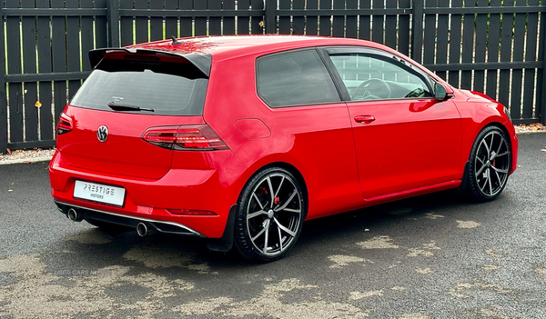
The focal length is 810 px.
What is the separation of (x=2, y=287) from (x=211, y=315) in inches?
59.1

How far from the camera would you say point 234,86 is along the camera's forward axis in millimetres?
5555

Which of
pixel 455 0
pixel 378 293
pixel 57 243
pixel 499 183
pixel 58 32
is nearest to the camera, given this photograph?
pixel 378 293

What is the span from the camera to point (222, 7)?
11250mm

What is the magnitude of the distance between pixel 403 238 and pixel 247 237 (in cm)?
153

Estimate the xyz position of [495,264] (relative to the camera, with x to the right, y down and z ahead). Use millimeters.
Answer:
(1583, 744, 5742)

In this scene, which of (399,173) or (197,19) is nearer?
(399,173)

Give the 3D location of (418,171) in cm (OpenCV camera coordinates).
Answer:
(123, 10, 684)

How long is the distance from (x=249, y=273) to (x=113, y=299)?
101 centimetres

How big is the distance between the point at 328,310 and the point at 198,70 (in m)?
1.86

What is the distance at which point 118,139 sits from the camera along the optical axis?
216 inches

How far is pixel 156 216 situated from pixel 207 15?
247 inches

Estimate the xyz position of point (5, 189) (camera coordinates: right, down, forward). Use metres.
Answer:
(-2.79, 0.31, 8.41)

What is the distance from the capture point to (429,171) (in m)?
6.96

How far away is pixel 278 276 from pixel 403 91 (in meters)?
2.21

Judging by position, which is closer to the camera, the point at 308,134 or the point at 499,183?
the point at 308,134

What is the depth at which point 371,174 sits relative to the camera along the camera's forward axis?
6.45m

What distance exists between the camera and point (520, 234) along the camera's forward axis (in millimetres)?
6543

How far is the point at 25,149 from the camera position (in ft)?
34.4

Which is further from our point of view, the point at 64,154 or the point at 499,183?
the point at 499,183

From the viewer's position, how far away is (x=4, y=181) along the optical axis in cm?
881

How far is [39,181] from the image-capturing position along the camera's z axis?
347 inches

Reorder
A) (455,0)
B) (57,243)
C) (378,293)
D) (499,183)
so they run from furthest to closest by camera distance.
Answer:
(455,0), (499,183), (57,243), (378,293)
